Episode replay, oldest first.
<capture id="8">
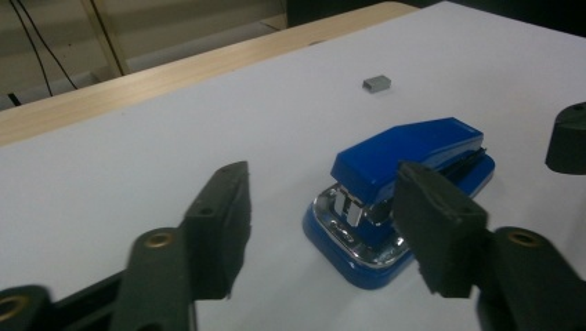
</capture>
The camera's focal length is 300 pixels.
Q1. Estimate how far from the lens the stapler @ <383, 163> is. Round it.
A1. 13 cm.

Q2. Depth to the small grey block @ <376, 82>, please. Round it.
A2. 28 cm.

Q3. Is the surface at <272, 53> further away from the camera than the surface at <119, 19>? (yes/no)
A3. No.

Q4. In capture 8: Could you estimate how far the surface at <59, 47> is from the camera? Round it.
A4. 106 cm.

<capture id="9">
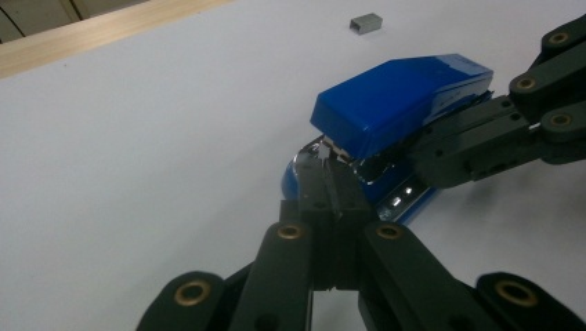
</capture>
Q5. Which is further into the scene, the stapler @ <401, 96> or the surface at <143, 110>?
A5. The surface at <143, 110>.

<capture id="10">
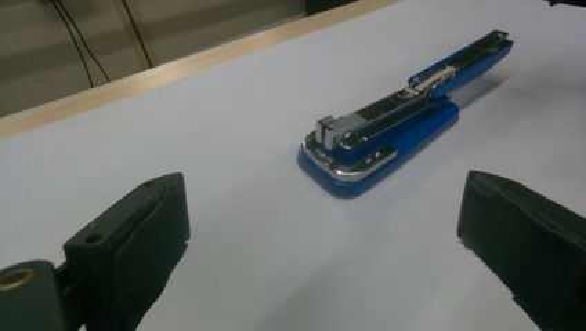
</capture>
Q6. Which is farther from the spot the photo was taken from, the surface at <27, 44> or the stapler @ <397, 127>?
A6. The surface at <27, 44>.

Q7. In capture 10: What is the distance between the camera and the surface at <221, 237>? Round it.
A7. 18 cm.

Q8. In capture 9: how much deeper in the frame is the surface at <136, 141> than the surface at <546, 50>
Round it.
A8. 5 cm.

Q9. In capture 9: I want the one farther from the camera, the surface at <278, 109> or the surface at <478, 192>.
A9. The surface at <278, 109>.

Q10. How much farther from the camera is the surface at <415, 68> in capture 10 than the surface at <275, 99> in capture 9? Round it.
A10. 12 cm.

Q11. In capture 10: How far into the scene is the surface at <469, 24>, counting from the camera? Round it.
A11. 38 cm.

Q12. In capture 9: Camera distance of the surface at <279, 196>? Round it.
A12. 14 cm.

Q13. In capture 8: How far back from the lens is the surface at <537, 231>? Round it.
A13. 17 cm.

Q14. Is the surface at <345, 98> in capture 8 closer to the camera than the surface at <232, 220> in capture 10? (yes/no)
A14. No.

